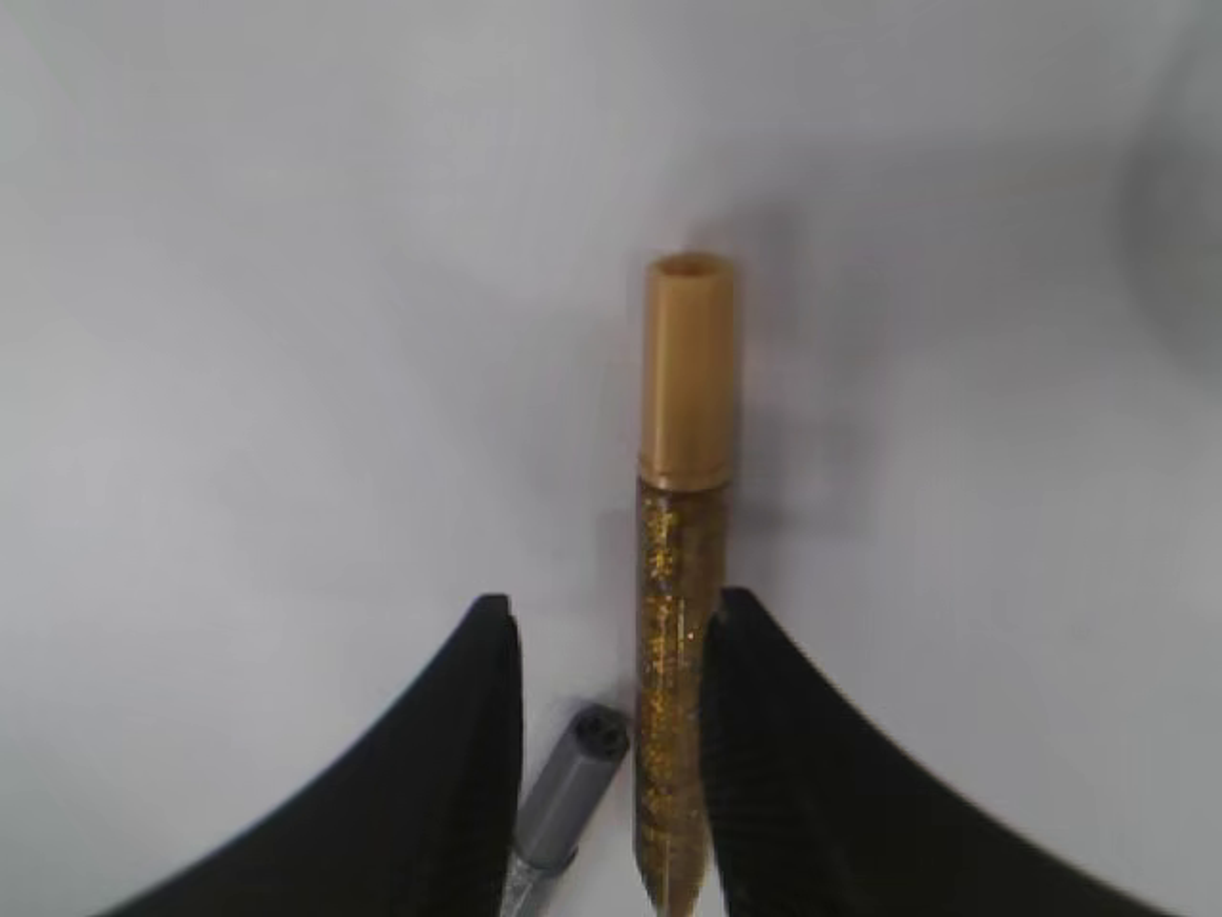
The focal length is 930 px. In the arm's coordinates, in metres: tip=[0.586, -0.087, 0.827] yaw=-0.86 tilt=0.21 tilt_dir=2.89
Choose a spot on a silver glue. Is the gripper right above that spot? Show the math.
Silver glue: at (568, 774)
Where the gripper would land: (631, 506)
Gap right in the image ≈ -0.009 m
Gap up in the image ≈ -0.055 m
Image right, in the arm's axes = (cos(yaw), sin(yaw)) = (cos(-0.86), sin(-0.86)) = (0.652, -0.758)
Image up, in the arm's axes = (-sin(yaw), cos(yaw)) = (0.758, 0.652)
Move = gap right * image right + gap up * image up = -0.009 * (0.652, -0.758) + (-0.055) * (0.758, 0.652) = (-0.048, -0.029) m
Goal = tip + move = (0.586, -0.087) + (-0.048, -0.029) = (0.538, -0.116) m
Distance to move = sqrt((-0.048)^2 + (-0.029)^2) = 0.056 m
Lined up (within 0.02 m)? 0.056 >= 0.02, so no
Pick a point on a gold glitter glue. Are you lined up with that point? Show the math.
Gold glitter glue: at (676, 575)
Where the gripper would land: (631, 506)
Gap right in the image ≈ 0.008 m
Gap up in the image ≈ -0.009 m
Image right, in the arm's axes = (cos(yaw), sin(yaw)) = (cos(-0.86), sin(-0.86)) = (0.652, -0.758)
Image up, in the arm's axes = (-sin(yaw), cos(yaw)) = (0.758, 0.652)
Move = gap right * image right + gap up * image up = 0.008 * (0.652, -0.758) + (-0.009) * (0.758, 0.652) = (-0.002, -0.012) m
Goal = tip + move = (0.586, -0.087) + (-0.002, -0.012) = (0.584, -0.099) m
Distance to move = sqrt((-0.002)^2 + (-0.012)^2) = 0.012 m
Lined up (within 0.02 m)? 0.012 < 0.02, so yes
